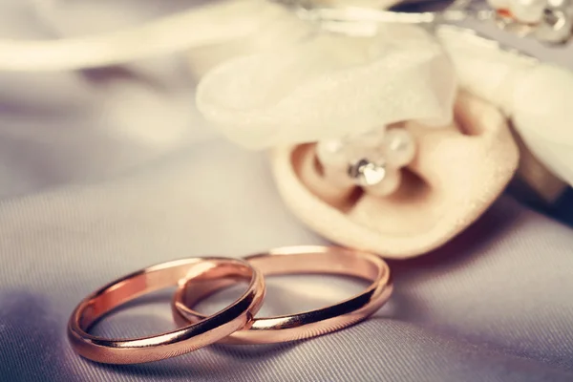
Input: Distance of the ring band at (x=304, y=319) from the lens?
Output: 9.7 centimetres
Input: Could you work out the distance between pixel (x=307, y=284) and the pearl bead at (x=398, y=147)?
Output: 1.8 centimetres
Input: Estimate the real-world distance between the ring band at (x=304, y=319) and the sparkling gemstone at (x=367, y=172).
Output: 1.9 centimetres
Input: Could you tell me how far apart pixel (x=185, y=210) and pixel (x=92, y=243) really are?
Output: 1.1 centimetres
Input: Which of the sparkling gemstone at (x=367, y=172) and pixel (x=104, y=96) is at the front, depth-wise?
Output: The sparkling gemstone at (x=367, y=172)
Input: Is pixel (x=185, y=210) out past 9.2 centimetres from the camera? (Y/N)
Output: Y
